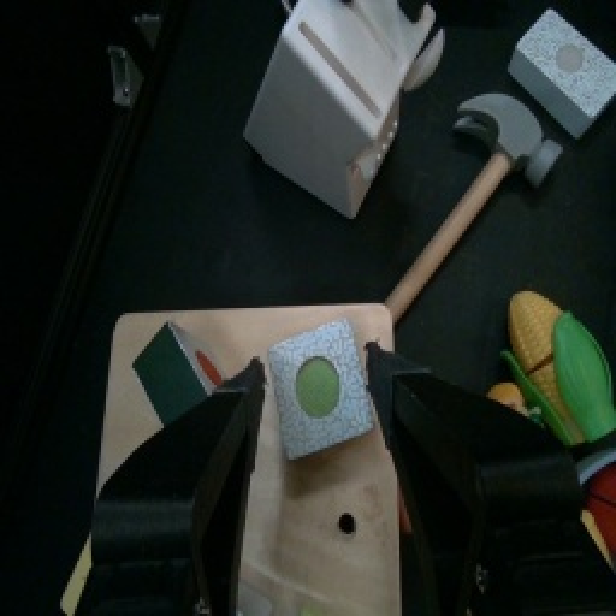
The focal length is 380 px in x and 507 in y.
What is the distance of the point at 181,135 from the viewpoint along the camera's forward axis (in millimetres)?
341

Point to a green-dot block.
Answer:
(314, 383)

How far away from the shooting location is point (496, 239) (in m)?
0.283

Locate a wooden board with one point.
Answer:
(280,532)

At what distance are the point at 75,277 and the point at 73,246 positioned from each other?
0.076 ft

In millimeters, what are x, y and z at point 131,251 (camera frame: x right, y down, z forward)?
(-151, -38, 319)

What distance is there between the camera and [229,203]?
0.321 meters

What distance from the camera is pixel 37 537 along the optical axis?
0.281 metres

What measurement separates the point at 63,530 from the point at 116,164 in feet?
0.777

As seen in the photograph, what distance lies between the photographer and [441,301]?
0.924ft

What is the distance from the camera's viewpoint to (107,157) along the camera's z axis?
0.350m

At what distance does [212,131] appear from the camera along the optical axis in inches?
13.19

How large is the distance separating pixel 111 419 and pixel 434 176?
0.857 feet

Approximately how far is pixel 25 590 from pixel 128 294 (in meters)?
0.178

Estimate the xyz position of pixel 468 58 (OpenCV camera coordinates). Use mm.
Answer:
(135, -161, 319)

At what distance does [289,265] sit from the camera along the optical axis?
30.4 centimetres
